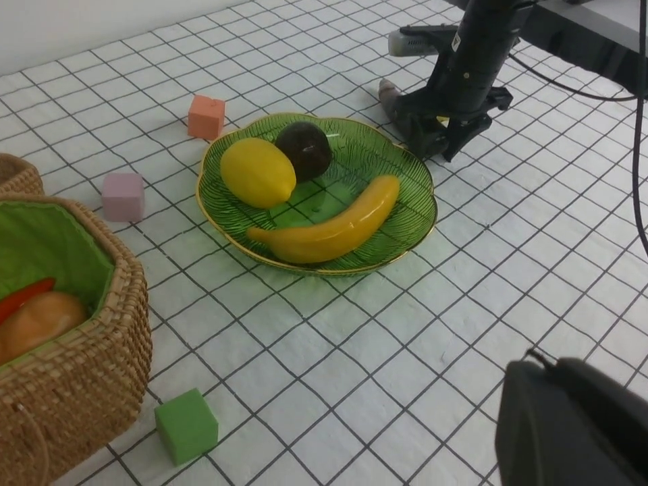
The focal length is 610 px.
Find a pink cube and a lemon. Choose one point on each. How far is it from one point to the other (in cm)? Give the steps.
Pink cube: pixel (121, 184), depth ~ 61.7 cm
Lemon: pixel (259, 177), depth ~ 61.2 cm
Difference across the image ~ 14.0 cm
Depth difference = 61.7 - 61.2 = 0.5 cm
Straight-line distance = sqrt(difference across the image**2 + depth difference**2) = sqrt(14.0**2 + 0.5**2) = 14.0 cm
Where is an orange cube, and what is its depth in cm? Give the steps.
Location: (208, 109)
Edges: (202, 138), (210, 98)
Size in the image = sqrt((210 - 202)**2 + (138 - 98)**2) = 41 px
Actual size ~ 4.7 cm
Depth = focal length * actual size / size in the image = 610 * 4.7 / 41 = 69.9 cm
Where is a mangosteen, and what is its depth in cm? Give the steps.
Location: (301, 140)
Edges: (291, 123), (321, 175)
Size in the image = sqrt((321 - 291)**2 + (175 - 123)**2) = 60 px
Actual size ~ 6.4 cm
Depth = focal length * actual size / size in the image = 610 * 6.4 / 60 = 65.1 cm
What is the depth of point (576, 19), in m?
1.244
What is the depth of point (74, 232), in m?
0.447
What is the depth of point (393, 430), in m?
0.502
